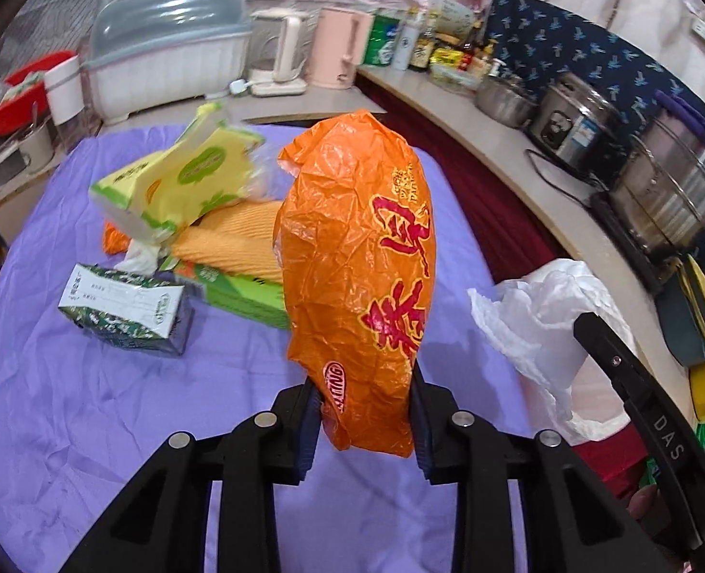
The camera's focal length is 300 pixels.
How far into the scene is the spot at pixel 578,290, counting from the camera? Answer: approximately 13.9 centimetres
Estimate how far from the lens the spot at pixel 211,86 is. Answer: approximately 50.6 centimetres
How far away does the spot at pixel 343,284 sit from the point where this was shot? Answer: approximately 9.2 centimetres
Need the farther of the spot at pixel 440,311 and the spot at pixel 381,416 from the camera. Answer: the spot at pixel 440,311
